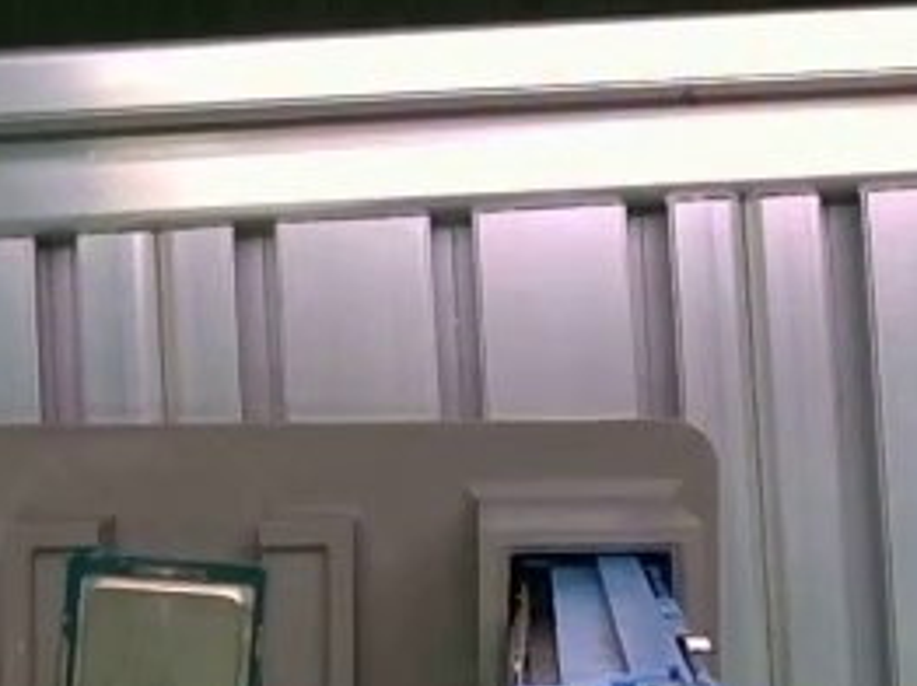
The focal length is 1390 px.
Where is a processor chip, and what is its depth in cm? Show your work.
Location: (159, 635)
Edge pixels: (65, 653), (254, 665)
Size in pixels = √((254 − 65)² + (665 − 653)²) = 189 px
Physical size ≈ 3.5 cm
Depth = focal length × physical size ÷ size in pixels = 1390 × 3.5 ÷ 189 = 25.7 cm
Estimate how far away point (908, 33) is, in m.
0.29
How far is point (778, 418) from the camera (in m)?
0.28
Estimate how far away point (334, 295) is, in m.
0.28
